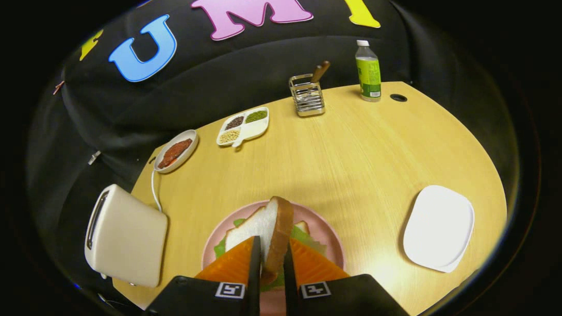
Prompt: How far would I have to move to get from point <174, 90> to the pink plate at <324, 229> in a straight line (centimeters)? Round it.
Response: 70 centimeters.

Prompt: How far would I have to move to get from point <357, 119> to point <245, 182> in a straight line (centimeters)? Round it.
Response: 31 centimeters.

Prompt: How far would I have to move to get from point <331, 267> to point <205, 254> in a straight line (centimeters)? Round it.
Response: 19 centimeters.

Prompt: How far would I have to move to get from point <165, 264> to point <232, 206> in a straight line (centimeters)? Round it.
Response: 21 centimeters.

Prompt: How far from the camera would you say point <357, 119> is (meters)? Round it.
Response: 0.38 meters.

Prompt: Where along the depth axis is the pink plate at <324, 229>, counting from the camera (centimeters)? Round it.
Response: 20 centimeters.

